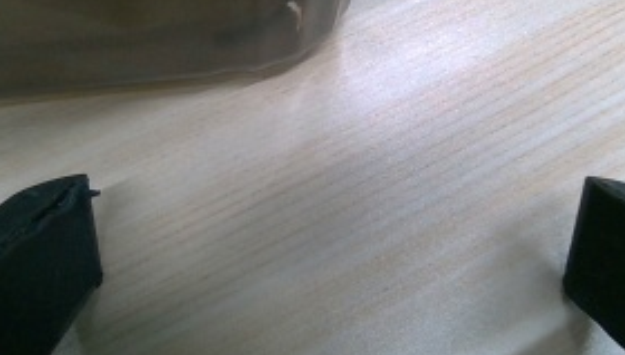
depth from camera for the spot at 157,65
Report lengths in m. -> I'd estimate 0.115 meters.
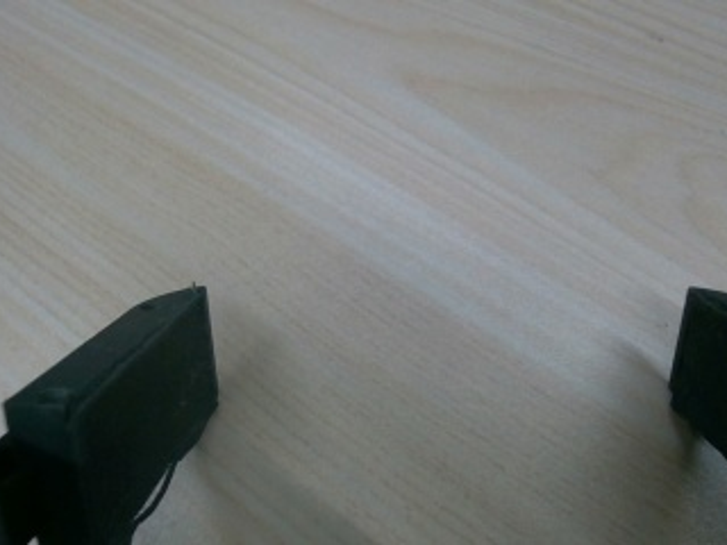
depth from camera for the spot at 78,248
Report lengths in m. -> I'd estimate 0.122 meters.
